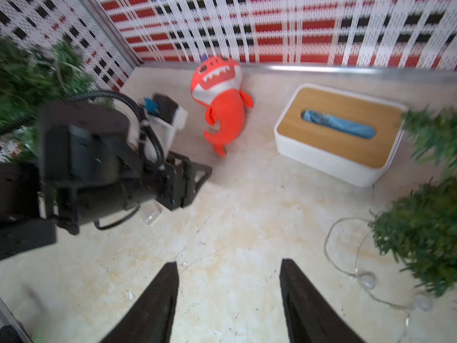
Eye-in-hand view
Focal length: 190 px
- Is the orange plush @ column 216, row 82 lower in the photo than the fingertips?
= no
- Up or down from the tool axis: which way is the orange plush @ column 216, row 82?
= up
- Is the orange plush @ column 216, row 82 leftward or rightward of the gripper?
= left
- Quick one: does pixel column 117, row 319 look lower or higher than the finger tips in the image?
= lower
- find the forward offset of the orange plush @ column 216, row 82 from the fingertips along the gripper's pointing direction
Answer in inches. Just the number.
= 15.1
